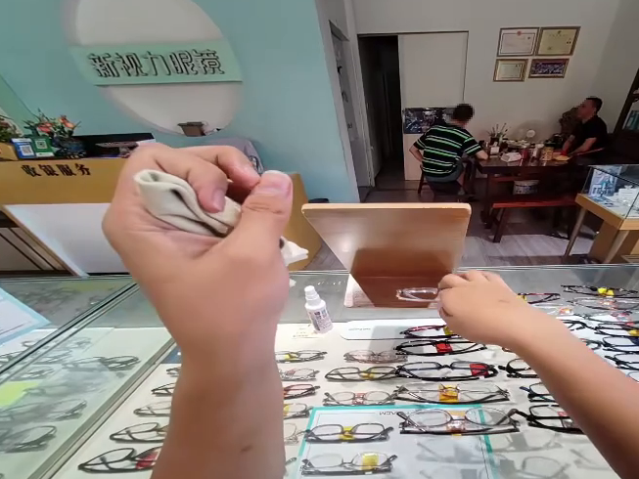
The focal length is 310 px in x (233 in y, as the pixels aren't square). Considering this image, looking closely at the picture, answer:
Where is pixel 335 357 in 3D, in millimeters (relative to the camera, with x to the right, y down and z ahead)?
(33, 351, 689)

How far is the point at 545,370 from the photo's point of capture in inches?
7.80

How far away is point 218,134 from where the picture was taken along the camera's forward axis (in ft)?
10.03

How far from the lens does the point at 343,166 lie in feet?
9.48

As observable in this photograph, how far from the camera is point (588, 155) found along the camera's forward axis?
2.56 metres

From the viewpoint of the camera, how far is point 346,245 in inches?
112.45

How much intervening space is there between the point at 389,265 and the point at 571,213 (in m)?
2.35

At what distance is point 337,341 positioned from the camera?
739 mm

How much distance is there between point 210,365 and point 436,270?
43.5cm

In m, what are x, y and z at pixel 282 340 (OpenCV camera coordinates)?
(-0.087, 0.329, 0.794)

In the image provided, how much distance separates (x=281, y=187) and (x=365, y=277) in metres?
0.41

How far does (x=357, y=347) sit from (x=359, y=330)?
6.1cm

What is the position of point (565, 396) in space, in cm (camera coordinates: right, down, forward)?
(19.6, 16.9, 19.2)

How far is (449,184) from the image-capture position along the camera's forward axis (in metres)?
2.73

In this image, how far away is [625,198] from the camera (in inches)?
52.50

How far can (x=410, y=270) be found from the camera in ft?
1.74
